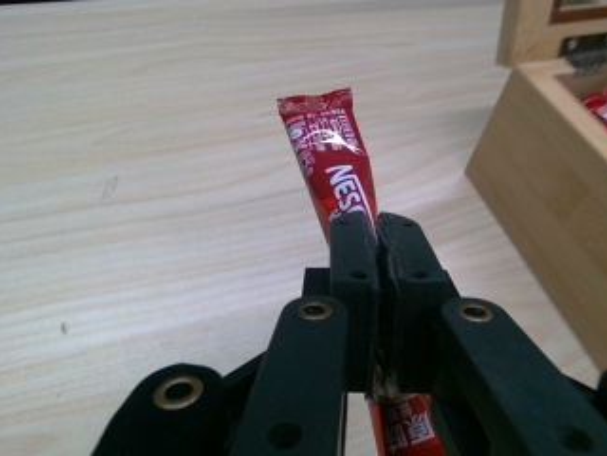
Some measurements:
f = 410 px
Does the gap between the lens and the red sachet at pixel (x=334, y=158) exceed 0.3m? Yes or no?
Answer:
no
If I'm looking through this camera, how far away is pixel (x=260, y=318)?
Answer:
0.19m, roughly.
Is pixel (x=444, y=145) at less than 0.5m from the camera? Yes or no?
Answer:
yes
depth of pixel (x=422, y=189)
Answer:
It's roughly 0.24m from the lens.
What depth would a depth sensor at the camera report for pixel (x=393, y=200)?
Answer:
Around 0.23m.
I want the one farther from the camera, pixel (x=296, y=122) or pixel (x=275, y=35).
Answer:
That would be pixel (x=275, y=35).
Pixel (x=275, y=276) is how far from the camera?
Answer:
Roughly 0.20m from the viewpoint.
